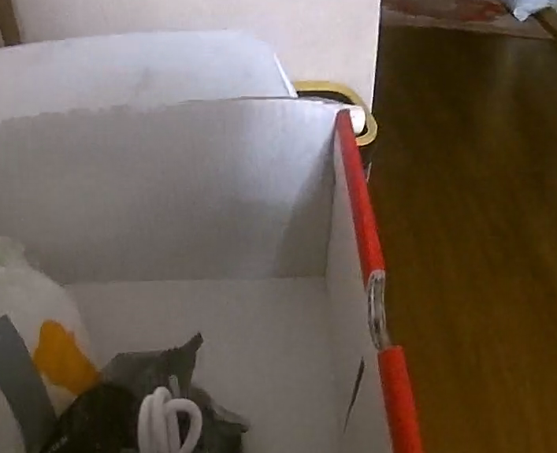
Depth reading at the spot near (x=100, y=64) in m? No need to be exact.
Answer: 0.47 m
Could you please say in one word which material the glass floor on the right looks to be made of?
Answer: Wood
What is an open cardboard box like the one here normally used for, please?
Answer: Storing or carrying things
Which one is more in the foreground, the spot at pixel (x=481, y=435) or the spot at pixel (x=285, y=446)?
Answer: the spot at pixel (x=285, y=446)
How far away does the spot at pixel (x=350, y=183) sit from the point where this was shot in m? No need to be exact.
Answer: 0.22 m
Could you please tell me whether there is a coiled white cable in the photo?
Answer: Yes, there is a coiled white cable.
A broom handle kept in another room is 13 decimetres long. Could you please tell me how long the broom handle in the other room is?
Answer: 13 decimetres
